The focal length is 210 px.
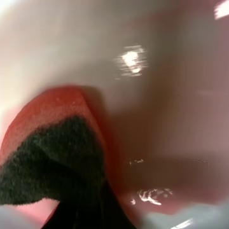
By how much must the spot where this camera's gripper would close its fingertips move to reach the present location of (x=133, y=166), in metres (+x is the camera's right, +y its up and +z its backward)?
(0.021, 0.010, -0.006)

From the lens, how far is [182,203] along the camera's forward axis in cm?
10.3

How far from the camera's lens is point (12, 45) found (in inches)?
3.32

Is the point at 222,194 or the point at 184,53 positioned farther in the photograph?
the point at 222,194

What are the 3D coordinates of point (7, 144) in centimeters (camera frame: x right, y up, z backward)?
(-5.5, -1.6, -10.0)

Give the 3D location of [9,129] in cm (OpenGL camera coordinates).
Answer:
(-5.4, -0.8, -9.9)

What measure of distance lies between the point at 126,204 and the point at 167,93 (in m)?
0.060

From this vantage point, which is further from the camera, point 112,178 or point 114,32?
point 112,178

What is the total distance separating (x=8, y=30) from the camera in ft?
0.270

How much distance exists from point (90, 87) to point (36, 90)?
0.083 ft

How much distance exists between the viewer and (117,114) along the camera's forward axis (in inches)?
3.61

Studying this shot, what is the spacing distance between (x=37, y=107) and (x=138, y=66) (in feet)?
0.160

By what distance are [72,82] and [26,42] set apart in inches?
1.01

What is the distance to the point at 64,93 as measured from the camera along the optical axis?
0.290 feet

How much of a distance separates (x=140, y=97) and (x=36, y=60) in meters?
0.047

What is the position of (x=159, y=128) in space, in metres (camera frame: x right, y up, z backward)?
(0.019, -0.006, -0.092)

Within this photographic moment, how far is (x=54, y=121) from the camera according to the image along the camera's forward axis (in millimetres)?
90

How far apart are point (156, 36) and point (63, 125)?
0.170 ft

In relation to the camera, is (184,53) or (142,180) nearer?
(184,53)

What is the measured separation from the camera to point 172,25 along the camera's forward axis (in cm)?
7.3

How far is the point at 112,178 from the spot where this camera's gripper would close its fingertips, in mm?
15

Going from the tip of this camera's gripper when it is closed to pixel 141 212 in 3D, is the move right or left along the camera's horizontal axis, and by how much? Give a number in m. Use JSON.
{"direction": "right", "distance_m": 0.025}

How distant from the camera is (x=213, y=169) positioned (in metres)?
0.093

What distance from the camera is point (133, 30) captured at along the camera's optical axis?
75 mm
